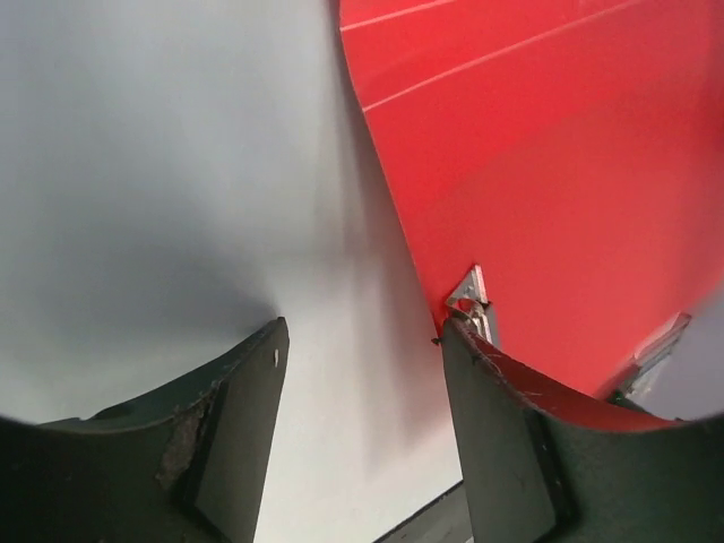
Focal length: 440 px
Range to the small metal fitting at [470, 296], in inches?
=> The estimated depth of the small metal fitting at [470, 296] from the camera is 8 inches.
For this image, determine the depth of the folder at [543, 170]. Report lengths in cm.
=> From where the picture was taken, the folder at [543, 170] is about 20 centimetres away.
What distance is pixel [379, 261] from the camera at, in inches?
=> The camera sees pixel [379, 261] at a depth of 7 inches.
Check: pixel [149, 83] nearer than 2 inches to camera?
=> no
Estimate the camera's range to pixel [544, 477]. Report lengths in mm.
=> The depth of pixel [544, 477] is 64 millimetres.
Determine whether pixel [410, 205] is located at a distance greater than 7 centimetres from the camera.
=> yes
